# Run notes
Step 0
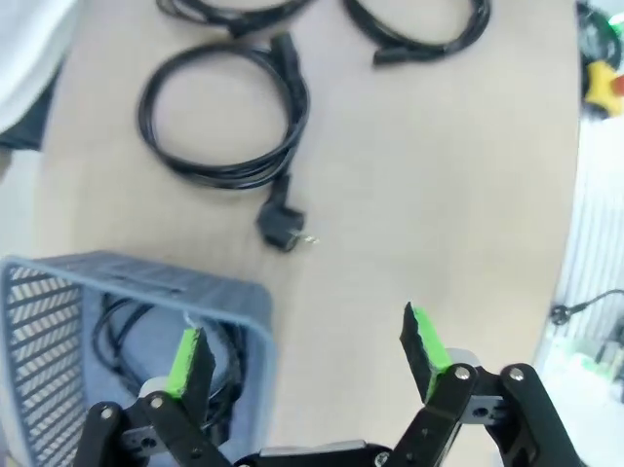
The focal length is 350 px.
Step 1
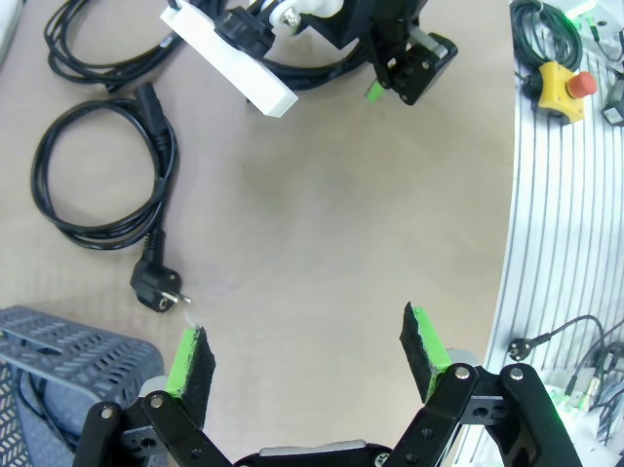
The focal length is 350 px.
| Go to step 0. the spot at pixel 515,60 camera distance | 0.309 metres |
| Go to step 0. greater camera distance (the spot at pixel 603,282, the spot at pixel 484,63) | the spot at pixel 603,282 |
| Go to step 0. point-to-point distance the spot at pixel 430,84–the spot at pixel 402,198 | 0.118 metres |
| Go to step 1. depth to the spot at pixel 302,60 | 0.290 metres |
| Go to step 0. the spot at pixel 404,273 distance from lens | 0.328 metres |
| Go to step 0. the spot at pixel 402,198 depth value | 0.321 metres |
